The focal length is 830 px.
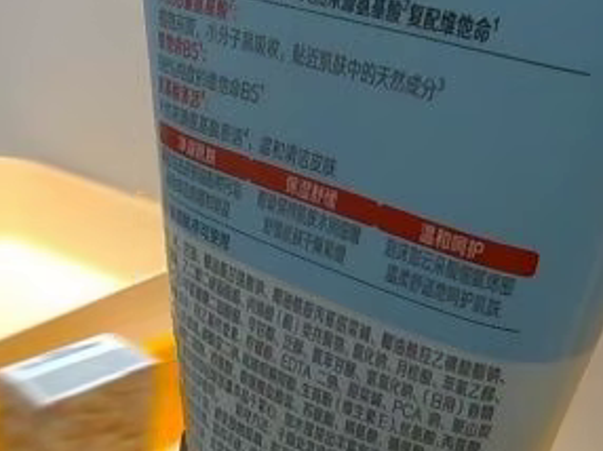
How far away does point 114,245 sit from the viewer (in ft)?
2.091

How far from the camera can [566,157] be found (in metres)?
0.081

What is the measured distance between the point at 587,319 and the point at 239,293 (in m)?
0.041

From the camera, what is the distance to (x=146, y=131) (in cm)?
61.7

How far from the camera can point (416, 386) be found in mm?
96

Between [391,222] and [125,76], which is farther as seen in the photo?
[125,76]

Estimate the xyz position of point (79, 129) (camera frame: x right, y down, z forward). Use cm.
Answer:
(-17.5, -7.5, 65.6)

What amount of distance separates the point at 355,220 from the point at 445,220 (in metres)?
0.010

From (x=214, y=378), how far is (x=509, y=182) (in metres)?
0.050

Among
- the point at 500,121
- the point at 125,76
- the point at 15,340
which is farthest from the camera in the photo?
the point at 125,76

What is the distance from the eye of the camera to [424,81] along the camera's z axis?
0.272 ft

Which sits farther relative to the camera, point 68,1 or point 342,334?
point 68,1

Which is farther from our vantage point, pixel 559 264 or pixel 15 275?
pixel 15 275

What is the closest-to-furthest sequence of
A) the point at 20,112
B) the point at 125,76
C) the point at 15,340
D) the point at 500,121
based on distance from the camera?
1. the point at 500,121
2. the point at 15,340
3. the point at 125,76
4. the point at 20,112

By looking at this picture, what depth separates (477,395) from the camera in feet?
0.310

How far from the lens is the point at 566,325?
0.090 metres

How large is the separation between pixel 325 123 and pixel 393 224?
13 mm

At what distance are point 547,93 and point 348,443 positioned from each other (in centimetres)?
4.9

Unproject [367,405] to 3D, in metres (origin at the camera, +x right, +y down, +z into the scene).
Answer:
(0.008, 0.022, 0.099)

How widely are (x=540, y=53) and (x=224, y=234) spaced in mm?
43

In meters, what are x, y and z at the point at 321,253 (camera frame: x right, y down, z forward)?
(0.002, 0.003, 0.095)

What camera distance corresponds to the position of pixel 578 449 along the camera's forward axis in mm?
485

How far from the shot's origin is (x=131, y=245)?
2.063 ft
